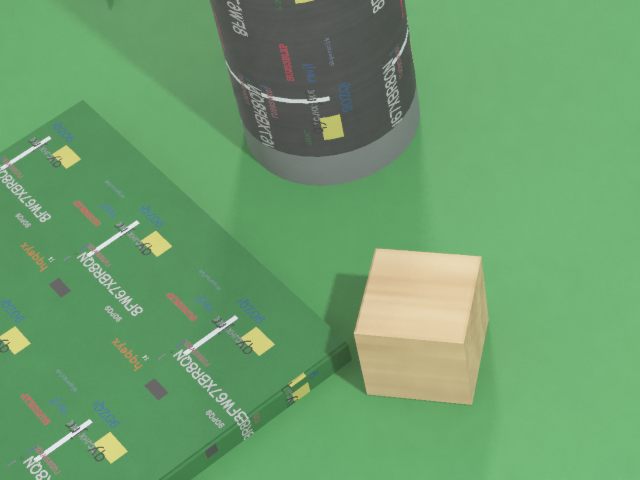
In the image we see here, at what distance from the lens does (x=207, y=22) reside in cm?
64.3

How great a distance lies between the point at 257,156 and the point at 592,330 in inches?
5.44

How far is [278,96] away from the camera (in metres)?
0.549

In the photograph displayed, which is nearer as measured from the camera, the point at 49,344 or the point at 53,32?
the point at 49,344

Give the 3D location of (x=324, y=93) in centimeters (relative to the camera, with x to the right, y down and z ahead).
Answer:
(0.1, -4.8, 54.5)

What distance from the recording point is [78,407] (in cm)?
52.2

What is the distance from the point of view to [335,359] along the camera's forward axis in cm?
52.4

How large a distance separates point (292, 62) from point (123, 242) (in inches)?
3.41

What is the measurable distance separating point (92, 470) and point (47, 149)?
0.461 feet

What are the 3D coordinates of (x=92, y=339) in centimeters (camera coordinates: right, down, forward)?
(-7.3, 3.2, 53.9)

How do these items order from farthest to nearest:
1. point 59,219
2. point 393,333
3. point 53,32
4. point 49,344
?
1. point 53,32
2. point 59,219
3. point 49,344
4. point 393,333

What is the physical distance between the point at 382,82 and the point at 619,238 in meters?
0.093

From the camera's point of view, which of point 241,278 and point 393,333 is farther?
point 241,278

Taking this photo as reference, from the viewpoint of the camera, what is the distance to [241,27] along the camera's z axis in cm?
53.2

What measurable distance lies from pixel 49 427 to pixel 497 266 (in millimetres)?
153

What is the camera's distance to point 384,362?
0.504m

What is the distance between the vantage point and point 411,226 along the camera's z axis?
56.2 centimetres

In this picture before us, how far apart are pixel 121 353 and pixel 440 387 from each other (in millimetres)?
104

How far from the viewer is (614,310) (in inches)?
20.76

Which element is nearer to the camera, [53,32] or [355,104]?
[355,104]

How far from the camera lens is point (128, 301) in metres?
0.547

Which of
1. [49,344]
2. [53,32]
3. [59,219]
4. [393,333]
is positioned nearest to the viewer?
[393,333]

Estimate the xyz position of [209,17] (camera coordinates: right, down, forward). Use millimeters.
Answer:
(-43, -86, 645)
